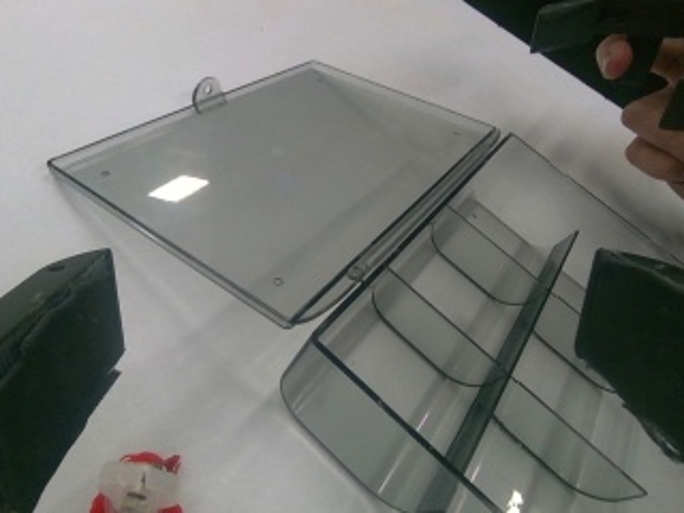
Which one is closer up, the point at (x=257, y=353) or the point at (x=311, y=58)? point at (x=257, y=353)
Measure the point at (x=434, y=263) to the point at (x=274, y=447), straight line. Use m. 0.120
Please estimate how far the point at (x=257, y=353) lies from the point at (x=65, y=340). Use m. 0.104
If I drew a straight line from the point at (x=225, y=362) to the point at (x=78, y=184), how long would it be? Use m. 0.091
